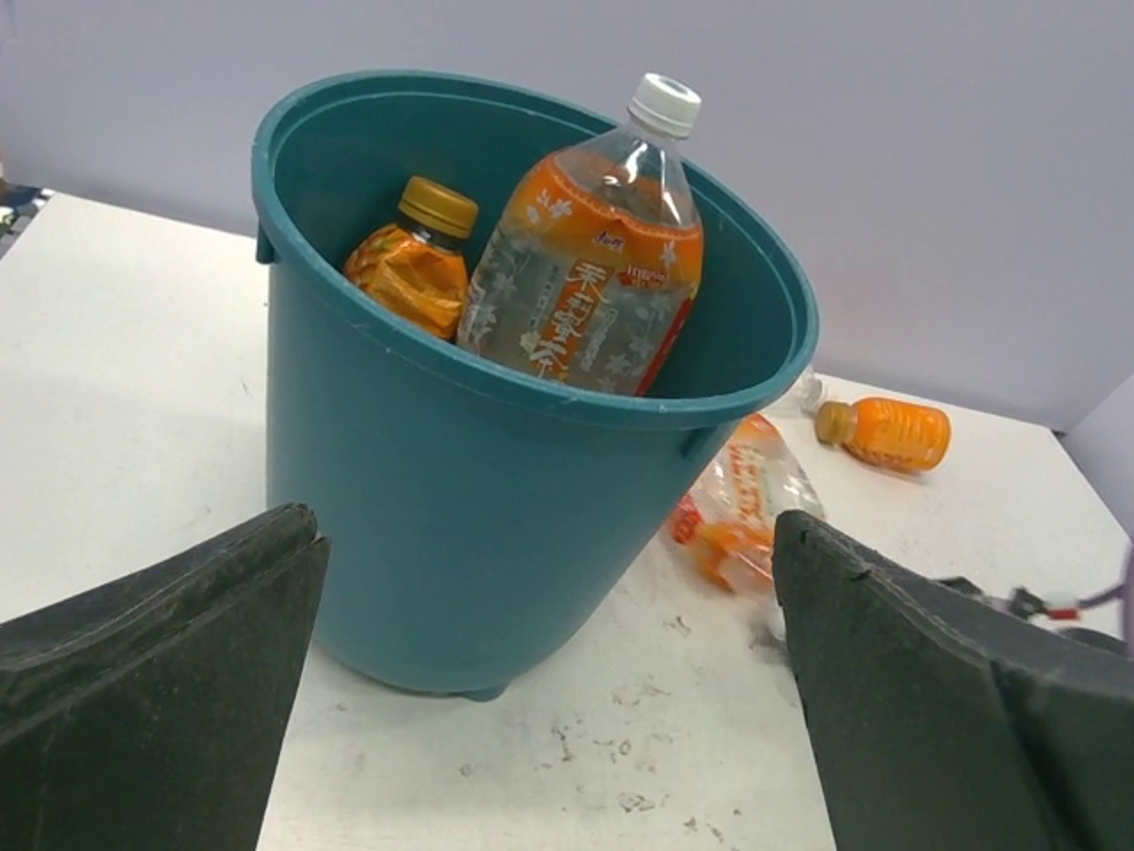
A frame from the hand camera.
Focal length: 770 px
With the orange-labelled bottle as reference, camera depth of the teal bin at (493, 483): closer.
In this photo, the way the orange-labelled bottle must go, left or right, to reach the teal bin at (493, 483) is left.
